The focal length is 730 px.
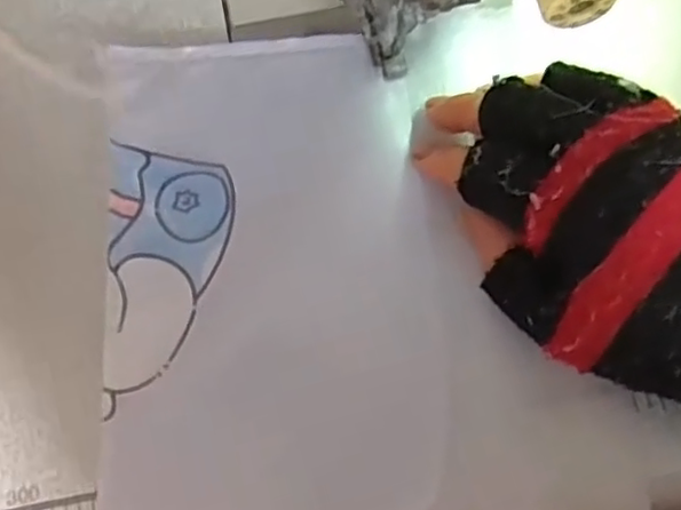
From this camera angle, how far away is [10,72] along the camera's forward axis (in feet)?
1.060

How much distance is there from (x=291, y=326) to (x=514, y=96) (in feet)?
0.381

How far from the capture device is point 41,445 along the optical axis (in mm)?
280

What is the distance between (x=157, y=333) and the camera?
276 mm

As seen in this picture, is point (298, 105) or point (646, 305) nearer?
point (646, 305)

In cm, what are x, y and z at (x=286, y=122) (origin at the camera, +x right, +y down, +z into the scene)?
(-2.2, -5.4, 30.4)

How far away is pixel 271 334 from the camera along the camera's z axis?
0.276 meters

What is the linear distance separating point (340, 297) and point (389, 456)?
0.203 ft

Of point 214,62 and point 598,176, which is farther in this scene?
point 214,62

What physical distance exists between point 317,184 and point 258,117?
0.039 metres

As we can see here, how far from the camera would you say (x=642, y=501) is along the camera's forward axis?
0.246 meters

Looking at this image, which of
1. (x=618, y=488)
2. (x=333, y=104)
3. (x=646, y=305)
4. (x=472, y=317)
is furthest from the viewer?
(x=333, y=104)

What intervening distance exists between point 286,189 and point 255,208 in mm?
15

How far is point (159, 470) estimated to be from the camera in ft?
0.836

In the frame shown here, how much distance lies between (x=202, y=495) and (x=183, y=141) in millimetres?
139

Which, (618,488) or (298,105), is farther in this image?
(298,105)

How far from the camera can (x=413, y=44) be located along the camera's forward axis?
0.319 meters

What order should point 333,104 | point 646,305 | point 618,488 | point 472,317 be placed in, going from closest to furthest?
point 646,305 → point 618,488 → point 472,317 → point 333,104

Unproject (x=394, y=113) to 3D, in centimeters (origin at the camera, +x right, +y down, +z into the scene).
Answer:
(2.2, -5.8, 30.5)

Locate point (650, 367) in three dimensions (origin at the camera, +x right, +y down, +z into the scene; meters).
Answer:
(0.099, 0.036, 0.231)

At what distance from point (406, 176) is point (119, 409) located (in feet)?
0.461

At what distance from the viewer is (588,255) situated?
229 mm

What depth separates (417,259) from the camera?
0.284 m
